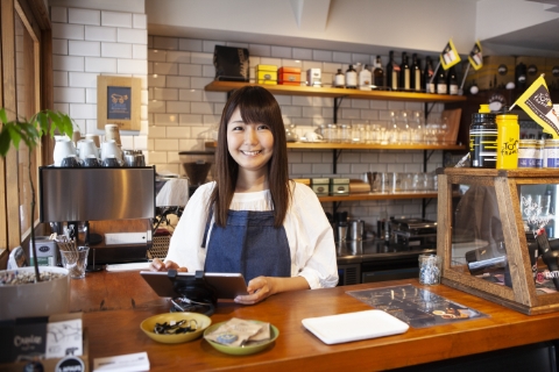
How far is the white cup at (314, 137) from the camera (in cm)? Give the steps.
Endpoints: (305, 137), (322, 137)
True span ≈ 14.4 cm
Span in the image = 322 − 305 = 17 px
Focal length ≈ 480 px
Distance = focal length × true span ÷ span in the image = 480 × 14.4 ÷ 17 = 406.6 cm
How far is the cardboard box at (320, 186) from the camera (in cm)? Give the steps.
Endpoints: (320, 177), (320, 196)
True span ≈ 16.7 cm
Span in the image = 196 − 177 = 19 px
Distance = focal length × true span ÷ span in the image = 480 × 16.7 ÷ 19 = 421.9 cm
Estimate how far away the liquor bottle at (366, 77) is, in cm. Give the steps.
Endpoints: (365, 64), (365, 89)
True span ≈ 22.8 cm
Span in the image = 89 − 64 = 25 px
Distance = focal length × true span ÷ span in the image = 480 × 22.8 ÷ 25 = 437.8 cm
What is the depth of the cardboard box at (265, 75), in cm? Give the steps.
Endpoints: (256, 74), (277, 74)
True span ≈ 17.7 cm
Span in the image = 277 − 256 = 21 px
Distance = focal length × true span ÷ span in the image = 480 × 17.7 ÷ 21 = 404.6 cm
